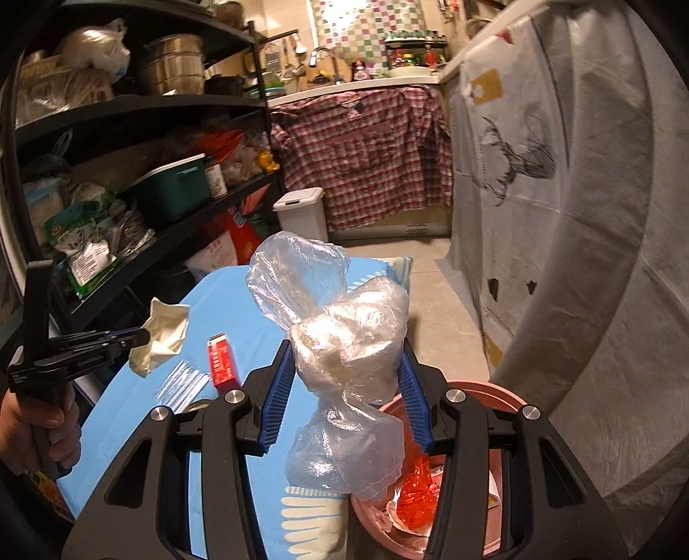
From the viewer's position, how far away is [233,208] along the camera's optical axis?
96.7cm

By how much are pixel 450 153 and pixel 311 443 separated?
121.3 centimetres

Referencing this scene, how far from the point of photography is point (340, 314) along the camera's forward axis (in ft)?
0.372

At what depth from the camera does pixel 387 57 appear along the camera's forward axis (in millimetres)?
1222

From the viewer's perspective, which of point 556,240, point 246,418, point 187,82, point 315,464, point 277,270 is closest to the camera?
point 246,418

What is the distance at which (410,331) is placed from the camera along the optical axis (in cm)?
81.6

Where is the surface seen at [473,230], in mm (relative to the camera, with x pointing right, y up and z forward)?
(423, 171, 783)

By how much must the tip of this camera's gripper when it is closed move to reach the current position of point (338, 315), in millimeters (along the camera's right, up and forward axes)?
(-4, 22, -16)

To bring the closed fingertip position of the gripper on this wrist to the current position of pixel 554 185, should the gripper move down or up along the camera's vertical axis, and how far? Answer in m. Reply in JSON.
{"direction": "up", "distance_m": 0.181}

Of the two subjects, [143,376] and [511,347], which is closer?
[143,376]

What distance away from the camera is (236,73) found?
1.046m

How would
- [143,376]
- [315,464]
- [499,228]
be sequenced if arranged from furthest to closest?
[499,228]
[143,376]
[315,464]

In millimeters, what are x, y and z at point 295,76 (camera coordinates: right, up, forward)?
(-330, 1391, 1369)

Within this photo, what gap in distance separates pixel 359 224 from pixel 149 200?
958 millimetres

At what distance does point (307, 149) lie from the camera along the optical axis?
3.719 feet

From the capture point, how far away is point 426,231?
1.346 meters

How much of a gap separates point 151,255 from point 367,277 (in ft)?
1.630

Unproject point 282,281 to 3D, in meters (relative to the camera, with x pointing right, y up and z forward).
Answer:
(-0.033, 0.001, 0.139)

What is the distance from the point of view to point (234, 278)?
610 millimetres

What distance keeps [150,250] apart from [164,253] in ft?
0.149

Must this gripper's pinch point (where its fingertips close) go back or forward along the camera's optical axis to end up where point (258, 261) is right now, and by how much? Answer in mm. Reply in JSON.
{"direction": "forward", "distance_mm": 22}

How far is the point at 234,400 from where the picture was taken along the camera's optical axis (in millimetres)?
71

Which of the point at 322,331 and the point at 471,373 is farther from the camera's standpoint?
the point at 471,373

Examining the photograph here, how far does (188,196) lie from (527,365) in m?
0.894

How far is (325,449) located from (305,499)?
0.558ft

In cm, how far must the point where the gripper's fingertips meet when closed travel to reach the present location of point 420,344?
69.1

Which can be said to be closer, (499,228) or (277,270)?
(277,270)
